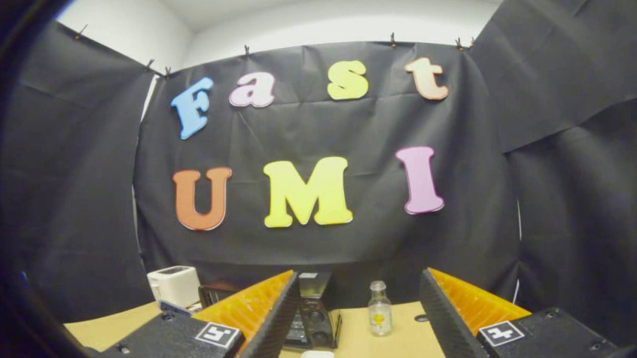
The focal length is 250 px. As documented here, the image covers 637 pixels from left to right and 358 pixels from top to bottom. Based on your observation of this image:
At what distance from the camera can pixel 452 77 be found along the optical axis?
0.984 meters

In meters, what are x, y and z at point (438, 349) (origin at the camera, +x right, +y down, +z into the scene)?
(0.263, 0.468, 0.376)

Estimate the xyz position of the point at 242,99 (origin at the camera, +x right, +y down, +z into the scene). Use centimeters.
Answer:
(-39.5, -44.5, 110.4)

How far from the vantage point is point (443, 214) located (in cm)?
85.6

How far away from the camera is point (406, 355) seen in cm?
38.8

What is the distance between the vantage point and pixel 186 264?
0.943 metres

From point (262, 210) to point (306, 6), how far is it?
206.5 centimetres

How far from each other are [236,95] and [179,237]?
2.736 ft

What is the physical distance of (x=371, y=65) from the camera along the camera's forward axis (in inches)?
42.56

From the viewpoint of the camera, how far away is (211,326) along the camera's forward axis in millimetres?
74

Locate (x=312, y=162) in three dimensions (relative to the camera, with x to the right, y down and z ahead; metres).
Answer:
(-0.024, -0.076, 0.999)

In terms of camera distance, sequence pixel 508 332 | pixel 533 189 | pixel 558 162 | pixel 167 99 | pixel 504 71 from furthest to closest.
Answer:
pixel 167 99
pixel 504 71
pixel 533 189
pixel 558 162
pixel 508 332

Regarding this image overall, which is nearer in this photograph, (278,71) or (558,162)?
(558,162)

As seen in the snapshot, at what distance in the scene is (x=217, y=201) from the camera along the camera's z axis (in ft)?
3.250

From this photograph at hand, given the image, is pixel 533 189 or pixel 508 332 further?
pixel 533 189

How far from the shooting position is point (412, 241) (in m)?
0.853

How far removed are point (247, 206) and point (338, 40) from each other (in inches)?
44.55

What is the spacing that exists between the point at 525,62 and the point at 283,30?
1.734 m

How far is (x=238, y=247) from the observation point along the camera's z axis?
94.5cm

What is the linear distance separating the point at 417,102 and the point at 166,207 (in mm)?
1318

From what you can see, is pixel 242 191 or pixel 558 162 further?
pixel 242 191

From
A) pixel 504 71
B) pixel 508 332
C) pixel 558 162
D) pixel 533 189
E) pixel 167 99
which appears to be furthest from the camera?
pixel 167 99

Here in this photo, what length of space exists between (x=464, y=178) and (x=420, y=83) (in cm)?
56.0
